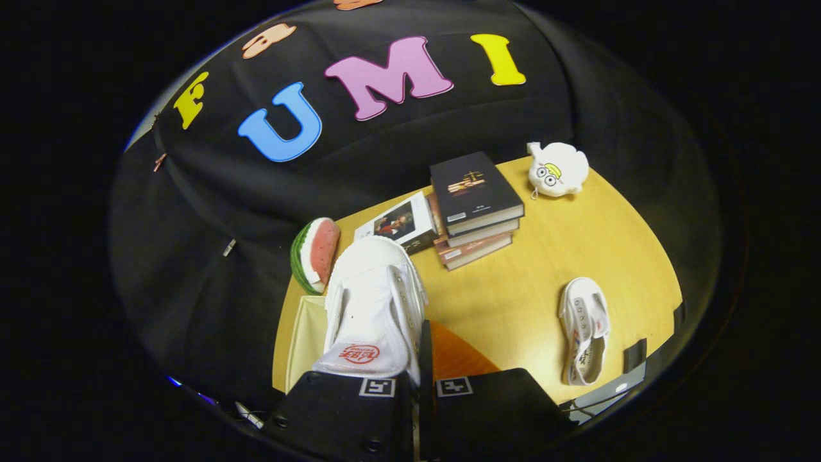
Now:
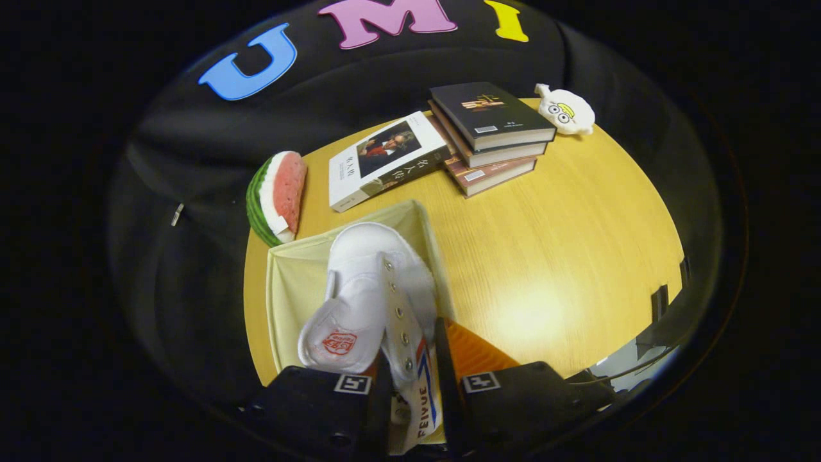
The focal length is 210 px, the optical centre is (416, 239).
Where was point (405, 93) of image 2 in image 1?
[415, 164]
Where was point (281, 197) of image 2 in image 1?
[317, 257]
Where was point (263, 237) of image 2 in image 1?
[301, 284]
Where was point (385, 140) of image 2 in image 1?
[393, 220]
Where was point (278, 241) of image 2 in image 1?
[312, 288]
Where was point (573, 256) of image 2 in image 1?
[534, 322]
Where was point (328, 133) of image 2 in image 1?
[358, 202]
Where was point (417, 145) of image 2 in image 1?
[412, 227]
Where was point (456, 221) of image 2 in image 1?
[438, 290]
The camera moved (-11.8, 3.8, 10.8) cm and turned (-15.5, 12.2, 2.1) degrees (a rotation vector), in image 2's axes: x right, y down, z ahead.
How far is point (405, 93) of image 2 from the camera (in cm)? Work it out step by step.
In image 1: (415, 164)
Lens distortion: too large to triangulate
Estimated depth ≈ 52.7 cm
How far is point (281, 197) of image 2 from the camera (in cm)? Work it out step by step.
In image 1: (317, 257)
Lens distortion: too large to triangulate
Estimated depth ≈ 38.9 cm
